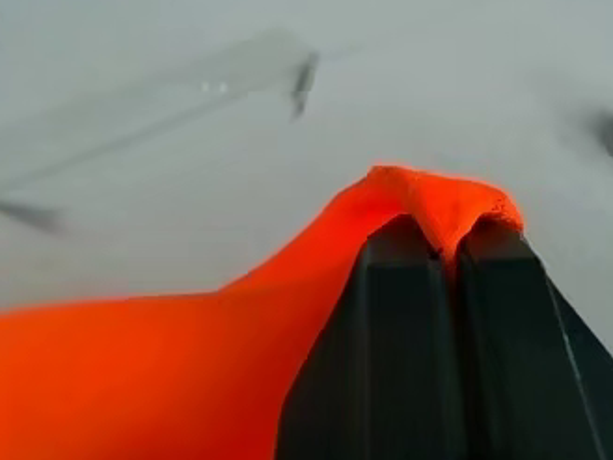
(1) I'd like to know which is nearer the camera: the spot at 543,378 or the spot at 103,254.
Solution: That's the spot at 543,378.
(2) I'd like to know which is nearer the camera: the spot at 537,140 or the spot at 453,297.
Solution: That's the spot at 453,297.
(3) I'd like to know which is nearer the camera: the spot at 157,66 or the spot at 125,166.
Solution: That's the spot at 125,166.
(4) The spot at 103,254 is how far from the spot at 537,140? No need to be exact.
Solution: roughly 22 cm
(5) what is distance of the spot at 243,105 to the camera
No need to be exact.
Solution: Approximately 32 cm.
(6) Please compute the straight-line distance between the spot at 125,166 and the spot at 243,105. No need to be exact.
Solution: Around 6 cm, point to point.
